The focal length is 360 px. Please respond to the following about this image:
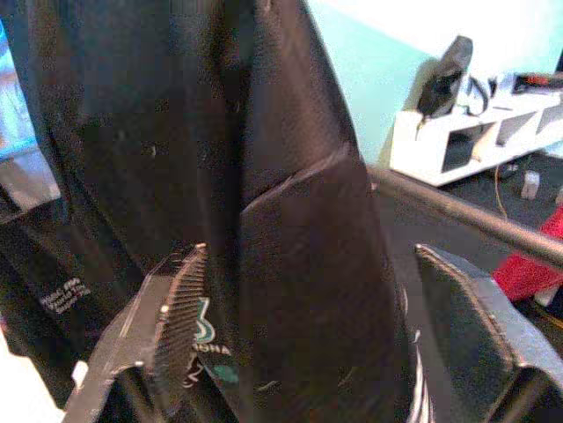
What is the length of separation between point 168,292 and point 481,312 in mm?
72

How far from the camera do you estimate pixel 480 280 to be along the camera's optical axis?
8.7 cm

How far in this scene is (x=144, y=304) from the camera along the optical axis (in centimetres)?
8.3

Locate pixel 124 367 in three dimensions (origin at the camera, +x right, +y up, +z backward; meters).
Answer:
(-0.030, -0.031, -0.068)

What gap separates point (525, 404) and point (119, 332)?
8.2cm

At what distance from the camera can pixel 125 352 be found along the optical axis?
70 mm

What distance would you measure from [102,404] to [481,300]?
8.0cm

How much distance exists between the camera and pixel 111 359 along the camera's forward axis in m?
0.069

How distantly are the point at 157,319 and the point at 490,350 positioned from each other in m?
0.071

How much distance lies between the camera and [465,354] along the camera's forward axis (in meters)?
0.082

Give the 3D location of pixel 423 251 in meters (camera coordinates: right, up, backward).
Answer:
(0.044, -0.014, -0.110)

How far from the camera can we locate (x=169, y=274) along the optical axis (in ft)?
0.298

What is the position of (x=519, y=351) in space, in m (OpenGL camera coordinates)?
(0.046, -0.028, -0.069)

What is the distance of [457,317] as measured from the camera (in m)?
0.086

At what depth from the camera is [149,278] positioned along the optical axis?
0.089 m

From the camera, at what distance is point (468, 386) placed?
0.079m
